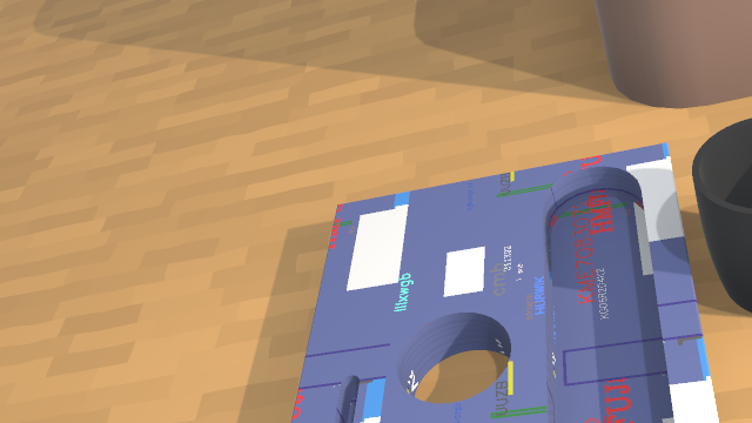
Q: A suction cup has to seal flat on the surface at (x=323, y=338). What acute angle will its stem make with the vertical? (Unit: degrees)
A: about 0°
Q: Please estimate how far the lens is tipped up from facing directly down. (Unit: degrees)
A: about 54°
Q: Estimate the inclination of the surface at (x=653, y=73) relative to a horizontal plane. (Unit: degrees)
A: about 90°
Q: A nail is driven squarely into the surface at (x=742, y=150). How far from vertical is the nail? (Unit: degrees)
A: about 89°
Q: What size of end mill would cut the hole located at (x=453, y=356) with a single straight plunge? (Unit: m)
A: about 0.038 m
